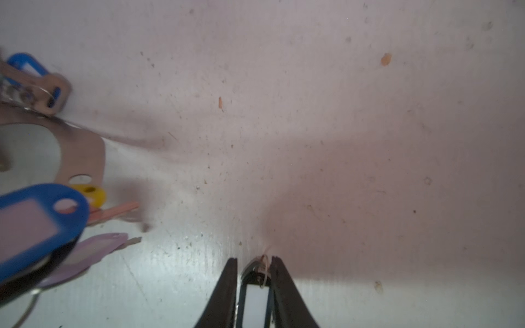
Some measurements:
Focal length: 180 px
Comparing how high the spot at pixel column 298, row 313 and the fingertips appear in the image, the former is lower.
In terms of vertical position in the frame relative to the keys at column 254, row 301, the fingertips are further up.
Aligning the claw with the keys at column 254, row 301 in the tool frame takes 0.003 m right and 0.045 m down.
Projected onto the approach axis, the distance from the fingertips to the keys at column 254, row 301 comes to 0.009 m.
